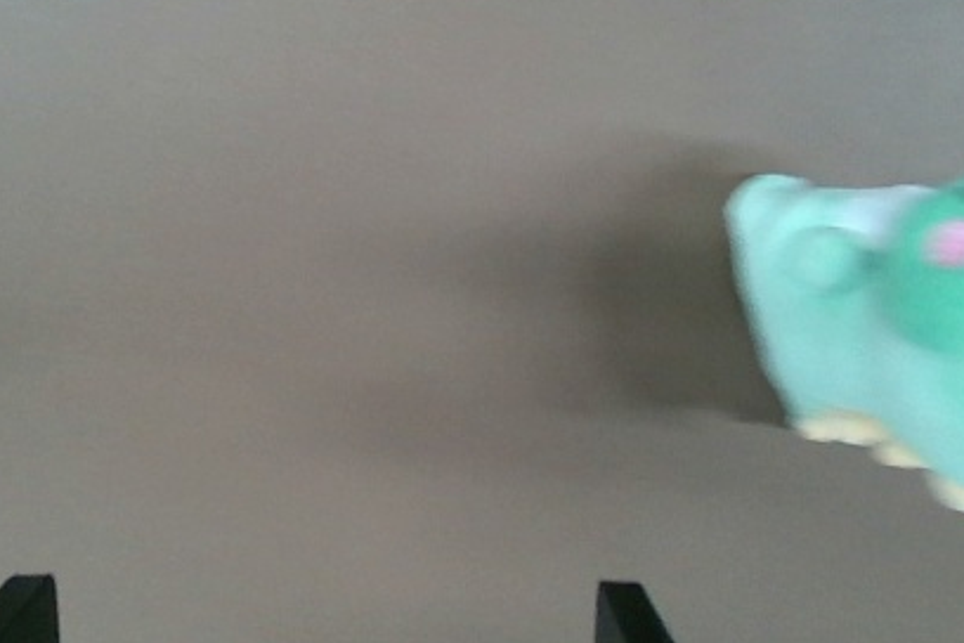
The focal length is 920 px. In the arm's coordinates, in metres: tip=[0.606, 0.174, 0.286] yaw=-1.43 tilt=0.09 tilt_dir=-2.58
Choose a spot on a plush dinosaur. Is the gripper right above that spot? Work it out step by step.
Plush dinosaur: at (953, 327)
Where the gripper would land: (345, 276)
Gap right in the picture ≈ 0.203 m
Gap up in the picture ≈ 0.010 m (measured in the arm's xy plane; from this camera angle, the point appears below the landing spot)
Picture right, in the arm's axes = (cos(yaw), sin(yaw)) = (cos(-1.43), sin(-1.43)) = (0.140, -0.990)
Picture up, in the arm's axes = (-sin(yaw), cos(yaw)) = (0.990, 0.140)
Move = gap right * picture right + gap up * picture up = 0.203 * (0.140, -0.990) + 0.010 * (0.990, 0.140) = (0.038, -0.200) m
Goal = tip + move = (0.606, 0.174) + (0.038, -0.200) = (0.644, -0.026) m
Length of the move = sqrt(0.038^2 + (-0.200)^2) = 0.204 m
Lined up (within 0.02 m)? 0.204 >= 0.02, so no
